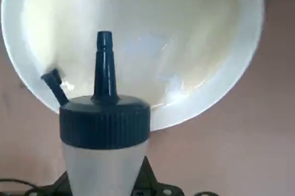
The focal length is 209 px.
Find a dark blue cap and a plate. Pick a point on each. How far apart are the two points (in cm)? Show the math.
Dark blue cap: pixel (105, 122), depth ≈ 9.1 cm
Plate: pixel (192, 50), depth ≈ 17.0 cm
Gap in the image plane ≈ 8.2 cm
Depth gap = 17.0 − 9.1 = 7.9 cm
Straight-line distance = √(gap in the image plane² + depth gap²) = √(8.2² + 7.9²) = 11.4 cm
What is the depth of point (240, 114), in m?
0.233
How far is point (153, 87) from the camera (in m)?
0.199
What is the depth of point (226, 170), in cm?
32.8
